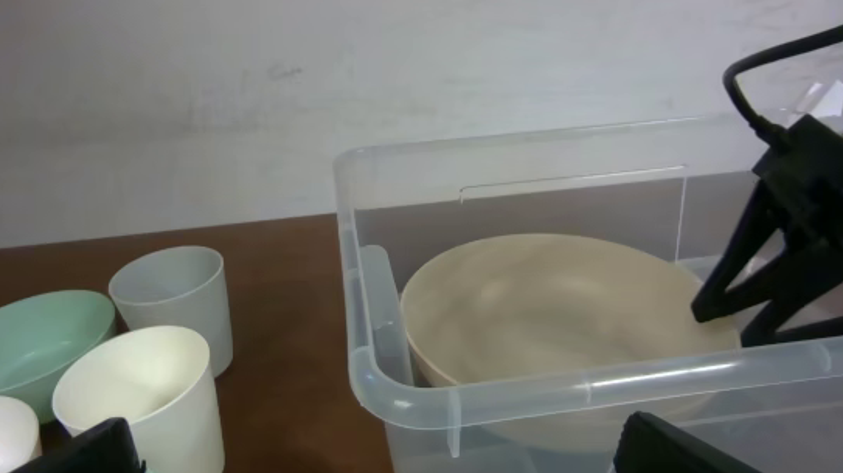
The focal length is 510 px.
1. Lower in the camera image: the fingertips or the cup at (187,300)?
the fingertips
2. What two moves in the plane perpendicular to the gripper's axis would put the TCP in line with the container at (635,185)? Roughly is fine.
21 cm right and 5 cm down
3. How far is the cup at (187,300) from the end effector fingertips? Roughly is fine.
26 cm
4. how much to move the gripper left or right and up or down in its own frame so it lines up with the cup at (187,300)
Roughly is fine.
13 cm left and 9 cm down
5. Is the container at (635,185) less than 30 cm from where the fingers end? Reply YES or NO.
NO
